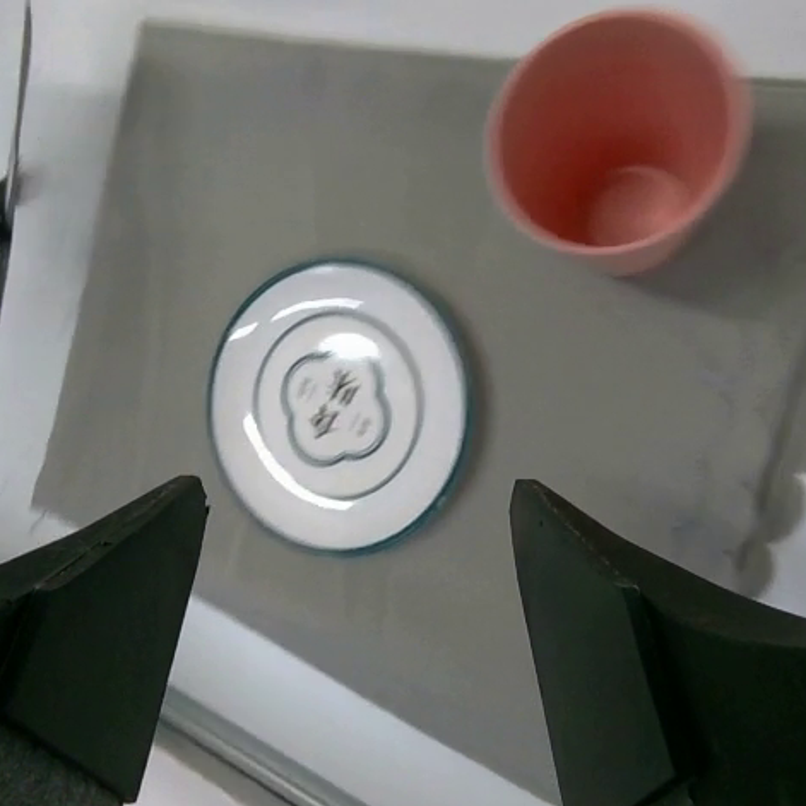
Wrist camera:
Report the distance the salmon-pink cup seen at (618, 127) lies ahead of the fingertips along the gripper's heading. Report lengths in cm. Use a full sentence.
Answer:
The approach depth from the fingertips to the salmon-pink cup seen at (618, 127) is about 21.6 centimetres.
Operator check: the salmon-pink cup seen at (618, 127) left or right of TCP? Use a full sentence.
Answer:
With the gripper as reference, the salmon-pink cup seen at (618, 127) sits to the right.
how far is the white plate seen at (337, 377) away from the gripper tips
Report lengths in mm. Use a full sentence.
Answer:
From the end effector fingertips to the white plate seen at (337, 377) it is 274 millimetres.
